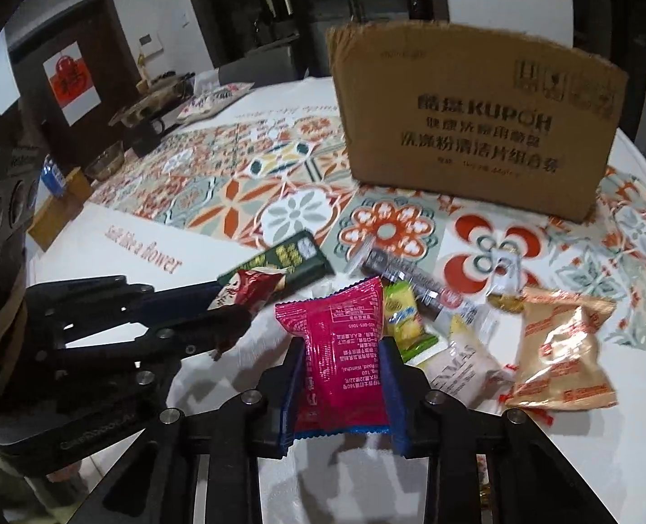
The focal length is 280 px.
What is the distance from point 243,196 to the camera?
31.0 cm

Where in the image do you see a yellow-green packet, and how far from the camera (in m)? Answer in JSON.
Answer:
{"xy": [404, 320], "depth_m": 0.152}

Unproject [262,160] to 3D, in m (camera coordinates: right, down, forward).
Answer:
(-0.084, -0.140, 0.362)

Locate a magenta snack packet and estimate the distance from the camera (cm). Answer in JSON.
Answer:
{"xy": [343, 356], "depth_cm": 11.1}

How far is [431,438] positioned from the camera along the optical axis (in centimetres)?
5.9

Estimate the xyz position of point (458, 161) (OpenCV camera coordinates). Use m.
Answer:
(0.109, -0.083, 0.198)

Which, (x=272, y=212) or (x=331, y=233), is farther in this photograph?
(x=272, y=212)

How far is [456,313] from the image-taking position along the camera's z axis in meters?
0.147

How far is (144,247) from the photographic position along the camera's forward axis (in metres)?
0.306

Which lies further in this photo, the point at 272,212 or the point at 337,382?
the point at 272,212

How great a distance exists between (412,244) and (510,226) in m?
0.091

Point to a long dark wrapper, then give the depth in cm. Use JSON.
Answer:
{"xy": [406, 275], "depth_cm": 17.0}

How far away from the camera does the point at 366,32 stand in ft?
0.473

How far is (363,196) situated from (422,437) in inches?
8.88

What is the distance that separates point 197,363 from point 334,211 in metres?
0.174

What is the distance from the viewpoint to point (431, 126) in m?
0.184

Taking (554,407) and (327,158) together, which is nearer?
(554,407)

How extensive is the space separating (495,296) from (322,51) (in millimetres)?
1738

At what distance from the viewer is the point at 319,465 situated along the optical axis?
0.125 m

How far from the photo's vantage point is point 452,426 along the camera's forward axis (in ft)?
0.189

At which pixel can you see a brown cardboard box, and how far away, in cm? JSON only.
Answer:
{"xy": [474, 130], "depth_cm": 17.0}

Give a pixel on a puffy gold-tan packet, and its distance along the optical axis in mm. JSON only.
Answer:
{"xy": [565, 356], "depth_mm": 94}
